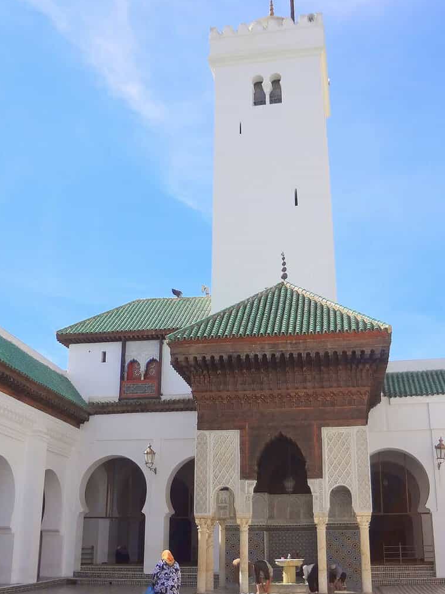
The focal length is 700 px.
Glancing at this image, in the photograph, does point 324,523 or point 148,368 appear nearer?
point 324,523

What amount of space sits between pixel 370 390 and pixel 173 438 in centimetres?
488

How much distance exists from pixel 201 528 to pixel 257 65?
35.1 ft

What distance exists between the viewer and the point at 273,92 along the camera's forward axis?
16196 mm

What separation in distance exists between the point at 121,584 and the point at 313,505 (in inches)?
186

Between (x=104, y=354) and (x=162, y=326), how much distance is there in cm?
141

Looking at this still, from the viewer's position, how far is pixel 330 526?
11.2 m

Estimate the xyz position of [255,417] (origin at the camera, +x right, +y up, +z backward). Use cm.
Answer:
(49, -180, -1040)

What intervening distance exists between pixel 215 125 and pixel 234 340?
7.35 metres

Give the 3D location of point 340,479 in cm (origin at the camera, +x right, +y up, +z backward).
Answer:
(169, -262, -991)

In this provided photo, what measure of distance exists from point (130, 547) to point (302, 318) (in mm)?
8617

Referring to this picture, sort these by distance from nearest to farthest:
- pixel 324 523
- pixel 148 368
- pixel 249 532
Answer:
pixel 324 523
pixel 249 532
pixel 148 368

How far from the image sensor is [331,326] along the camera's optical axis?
33.4 ft

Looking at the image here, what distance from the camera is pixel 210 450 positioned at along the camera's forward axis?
1033 cm

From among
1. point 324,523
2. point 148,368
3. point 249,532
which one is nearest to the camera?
point 324,523

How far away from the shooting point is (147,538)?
13.1m

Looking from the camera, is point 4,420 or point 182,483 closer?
point 4,420

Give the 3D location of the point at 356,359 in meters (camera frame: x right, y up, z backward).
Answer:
(1.94, -0.90, -10.02)

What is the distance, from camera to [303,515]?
12.2 m

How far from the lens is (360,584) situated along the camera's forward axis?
34.2 ft

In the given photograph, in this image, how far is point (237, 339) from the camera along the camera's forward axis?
10194 mm

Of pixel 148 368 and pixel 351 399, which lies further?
pixel 148 368

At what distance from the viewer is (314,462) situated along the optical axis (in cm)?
1008
